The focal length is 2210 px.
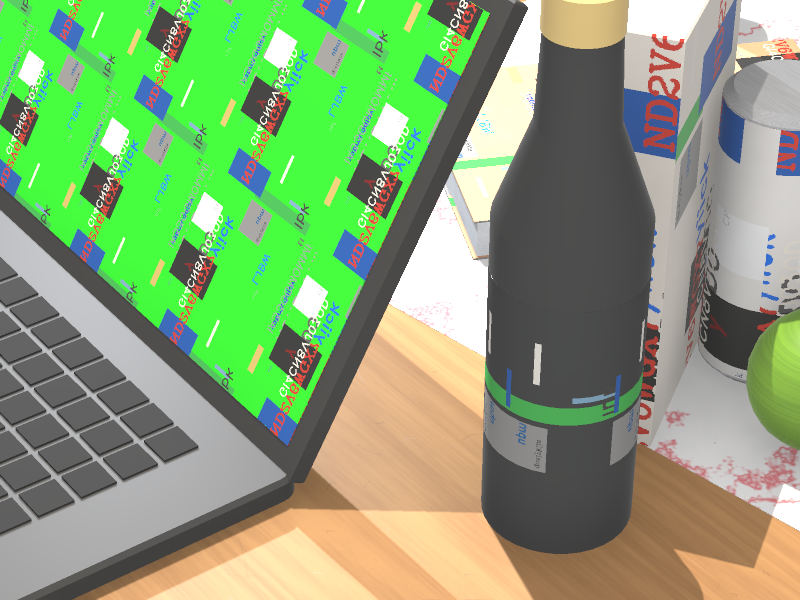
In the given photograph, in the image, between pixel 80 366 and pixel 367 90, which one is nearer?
pixel 367 90

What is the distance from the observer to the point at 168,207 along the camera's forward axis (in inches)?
37.37

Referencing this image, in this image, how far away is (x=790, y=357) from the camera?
2.884 feet

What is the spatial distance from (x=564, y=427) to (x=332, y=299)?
0.112 metres

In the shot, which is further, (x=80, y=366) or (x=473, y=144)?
(x=473, y=144)

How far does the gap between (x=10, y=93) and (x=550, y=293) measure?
14.14 inches

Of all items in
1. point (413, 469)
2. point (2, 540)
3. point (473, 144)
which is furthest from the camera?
point (473, 144)

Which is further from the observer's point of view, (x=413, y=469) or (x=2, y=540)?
(x=413, y=469)

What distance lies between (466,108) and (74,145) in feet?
0.784

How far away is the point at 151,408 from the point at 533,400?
0.585 ft

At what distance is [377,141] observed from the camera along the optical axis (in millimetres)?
866

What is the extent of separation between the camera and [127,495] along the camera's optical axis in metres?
0.867

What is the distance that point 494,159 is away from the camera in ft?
3.461

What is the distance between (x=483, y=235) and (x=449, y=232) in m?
0.029

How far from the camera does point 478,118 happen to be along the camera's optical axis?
1.086 m

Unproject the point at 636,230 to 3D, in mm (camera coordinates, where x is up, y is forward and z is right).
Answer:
(25, 785, 84)

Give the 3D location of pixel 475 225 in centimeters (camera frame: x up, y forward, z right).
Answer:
(3.4, 101.9, 3.5)

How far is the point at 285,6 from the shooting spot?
35.96 inches

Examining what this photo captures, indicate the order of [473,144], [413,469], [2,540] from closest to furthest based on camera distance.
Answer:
[2,540], [413,469], [473,144]

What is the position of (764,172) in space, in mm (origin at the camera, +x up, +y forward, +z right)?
(51, 881, 145)

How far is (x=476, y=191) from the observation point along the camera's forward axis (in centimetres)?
103.2

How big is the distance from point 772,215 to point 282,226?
198 mm

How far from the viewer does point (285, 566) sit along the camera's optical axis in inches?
33.52
